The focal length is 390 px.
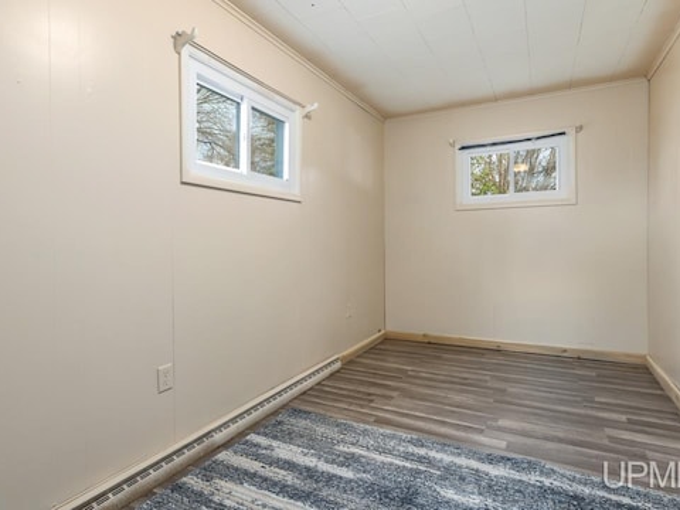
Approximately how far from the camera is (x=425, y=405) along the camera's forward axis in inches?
96.0

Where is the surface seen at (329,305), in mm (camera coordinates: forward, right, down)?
(3168, -86, 409)

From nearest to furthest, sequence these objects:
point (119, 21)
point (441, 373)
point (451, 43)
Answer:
1. point (119, 21)
2. point (451, 43)
3. point (441, 373)

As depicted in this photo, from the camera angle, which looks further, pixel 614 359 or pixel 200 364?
pixel 614 359

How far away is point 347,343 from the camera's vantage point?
11.3ft

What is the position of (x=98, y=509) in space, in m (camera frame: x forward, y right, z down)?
(1.45, -0.89, 0.94)

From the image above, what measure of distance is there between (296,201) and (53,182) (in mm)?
1534

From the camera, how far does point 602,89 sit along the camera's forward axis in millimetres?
3286

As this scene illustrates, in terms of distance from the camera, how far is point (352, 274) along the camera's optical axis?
3534mm

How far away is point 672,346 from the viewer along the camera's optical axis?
8.19 feet

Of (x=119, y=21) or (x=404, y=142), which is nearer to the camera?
(x=119, y=21)

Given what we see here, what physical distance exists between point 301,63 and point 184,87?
1.18 meters

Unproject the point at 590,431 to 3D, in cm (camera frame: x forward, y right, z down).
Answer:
(206, 133, 94)

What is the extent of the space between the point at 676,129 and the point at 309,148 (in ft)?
7.79

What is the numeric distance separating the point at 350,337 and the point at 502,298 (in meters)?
1.50

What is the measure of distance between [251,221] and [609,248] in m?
2.99

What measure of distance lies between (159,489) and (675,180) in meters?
3.31

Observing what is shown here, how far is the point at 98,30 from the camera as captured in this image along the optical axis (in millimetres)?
1510

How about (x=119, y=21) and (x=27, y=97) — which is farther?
(x=119, y=21)

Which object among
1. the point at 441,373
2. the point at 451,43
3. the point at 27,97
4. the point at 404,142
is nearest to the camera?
the point at 27,97

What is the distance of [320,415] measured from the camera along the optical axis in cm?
232

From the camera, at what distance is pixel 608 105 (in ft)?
10.7

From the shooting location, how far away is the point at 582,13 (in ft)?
7.38
